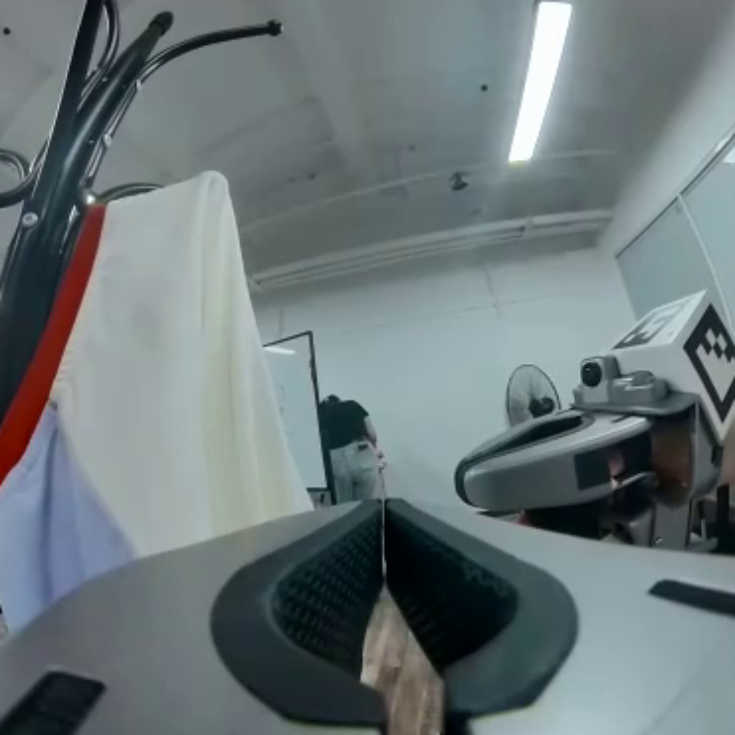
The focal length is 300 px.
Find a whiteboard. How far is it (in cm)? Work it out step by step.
Location: (292, 361)
Endpoints: (286, 340), (321, 488)
Size in the image = √((321 − 286)² + (488 − 340)²) = 152 px
Actual size ≈ 88.9 cm
Depth = focal length × actual size / size in the image = 300 × 88.9 / 152 = 175.5 cm
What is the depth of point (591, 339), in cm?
285.3
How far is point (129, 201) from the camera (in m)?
0.152
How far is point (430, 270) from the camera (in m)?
3.374
